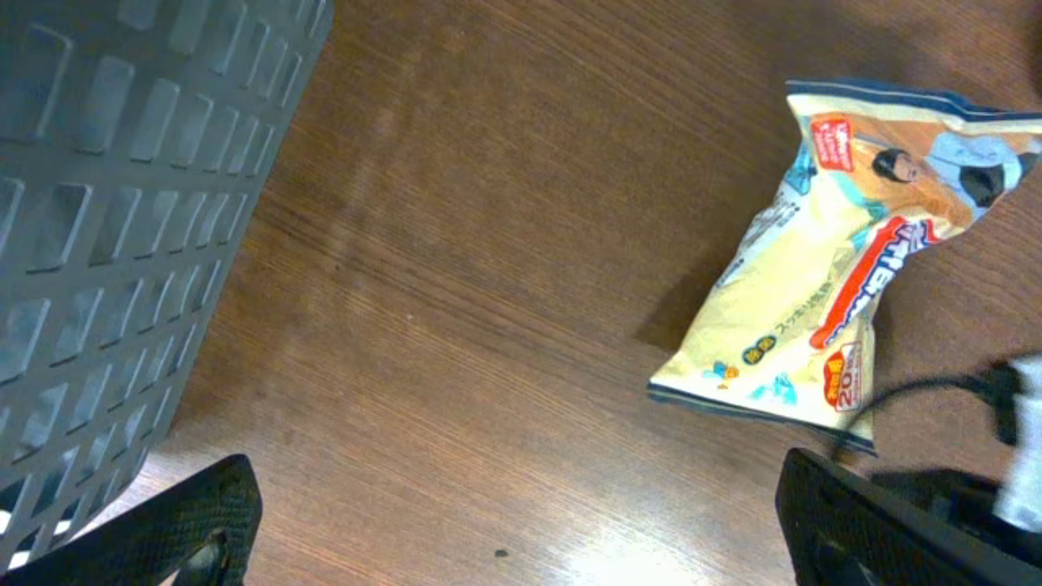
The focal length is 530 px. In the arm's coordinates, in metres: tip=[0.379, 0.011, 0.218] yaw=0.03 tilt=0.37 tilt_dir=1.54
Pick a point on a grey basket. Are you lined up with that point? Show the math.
Grey basket: at (153, 83)
Going straight down, the gripper lands at: (511, 317)
Error right in the picture ~ -0.109 m
Error up in the picture ~ 0.090 m
Picture right, in the arm's axes = (cos(yaw), sin(yaw)) = (cos(0.03), sin(0.03)) = (1.000, 0.030)
Picture up, in the arm's axes = (-sin(yaw), cos(yaw)) = (-0.030, 1.000)
Move = error right * picture right + error up * picture up = -0.109 * (1.000, 0.030) + 0.090 * (-0.030, 1.000) = (-0.112, 0.087) m
Goal = tip + move = (0.379, 0.011) + (-0.112, 0.087) = (0.267, 0.098) m
Distance to move = sqrt((-0.112)**2 + 0.087**2) = 0.142 m
Lined up (within 0.02 m)? 0.142 >= 0.02, so no
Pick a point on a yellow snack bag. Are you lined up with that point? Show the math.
Yellow snack bag: at (914, 157)
Going straight down, the gripper lands at: (511, 317)
Error right in the picture ~ 0.182 m
Error up in the picture ~ 0.086 m
Picture right, in the arm's axes = (cos(yaw), sin(yaw)) = (cos(0.03), sin(0.03)) = (1.000, 0.030)
Picture up, in the arm's axes = (-sin(yaw), cos(yaw)) = (-0.030, 1.000)
Move = error right * picture right + error up * picture up = 0.182 * (1.000, 0.030) + 0.086 * (-0.030, 1.000) = (0.179, 0.091) m
Goal = tip + move = (0.379, 0.011) + (0.179, 0.091) = (0.558, 0.102) m
Distance to move = sqrt(0.179**2 + 0.091**2) = 0.201 m
Lined up (within 0.02 m)? 0.201 >= 0.02, so no
